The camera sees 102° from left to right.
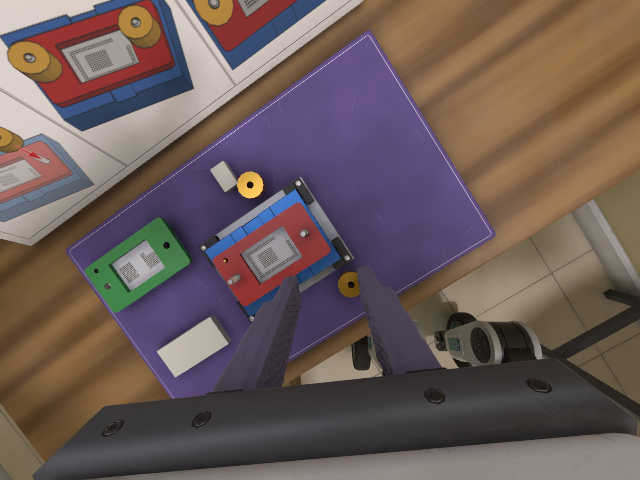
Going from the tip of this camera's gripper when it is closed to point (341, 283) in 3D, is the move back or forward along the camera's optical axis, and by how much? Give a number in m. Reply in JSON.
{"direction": "forward", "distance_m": 0.041}

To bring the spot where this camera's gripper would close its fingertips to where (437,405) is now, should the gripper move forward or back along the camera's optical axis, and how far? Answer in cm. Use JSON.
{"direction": "back", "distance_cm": 14.6}

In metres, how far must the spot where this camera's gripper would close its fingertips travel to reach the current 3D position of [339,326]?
0.082

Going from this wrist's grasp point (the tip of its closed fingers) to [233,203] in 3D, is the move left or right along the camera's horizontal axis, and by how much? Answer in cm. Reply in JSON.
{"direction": "left", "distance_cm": 9.4}

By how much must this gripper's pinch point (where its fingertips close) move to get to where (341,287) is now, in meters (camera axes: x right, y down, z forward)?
(0.014, 0.009, 0.041)

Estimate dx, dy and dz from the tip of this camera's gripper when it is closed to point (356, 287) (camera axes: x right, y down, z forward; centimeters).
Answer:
(2.8, 0.9, 4.1)

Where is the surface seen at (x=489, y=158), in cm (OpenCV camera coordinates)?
(16.5, -7.9, 25.1)

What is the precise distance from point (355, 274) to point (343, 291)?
20 millimetres

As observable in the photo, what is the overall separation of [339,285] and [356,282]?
0.054ft

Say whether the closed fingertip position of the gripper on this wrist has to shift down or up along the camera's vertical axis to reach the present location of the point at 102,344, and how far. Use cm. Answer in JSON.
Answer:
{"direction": "down", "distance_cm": 8.1}

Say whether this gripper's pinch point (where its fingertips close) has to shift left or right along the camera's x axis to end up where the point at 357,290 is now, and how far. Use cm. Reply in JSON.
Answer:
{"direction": "right", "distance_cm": 2.9}

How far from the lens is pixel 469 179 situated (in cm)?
25.4

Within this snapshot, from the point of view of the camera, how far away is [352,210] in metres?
0.254

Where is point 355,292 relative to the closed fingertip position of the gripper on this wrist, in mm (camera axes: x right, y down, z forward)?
(27, 14, 41)

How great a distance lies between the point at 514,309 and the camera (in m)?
1.059

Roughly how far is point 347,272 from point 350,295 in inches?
0.88

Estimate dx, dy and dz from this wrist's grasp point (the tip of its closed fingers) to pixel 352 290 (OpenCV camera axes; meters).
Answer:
(0.024, 0.012, 0.041)

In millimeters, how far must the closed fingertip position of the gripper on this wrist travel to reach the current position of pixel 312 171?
115

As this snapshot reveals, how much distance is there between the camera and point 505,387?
0.201ft

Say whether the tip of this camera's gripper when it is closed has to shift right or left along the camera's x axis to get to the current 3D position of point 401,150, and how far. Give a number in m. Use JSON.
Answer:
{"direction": "right", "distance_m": 0.071}
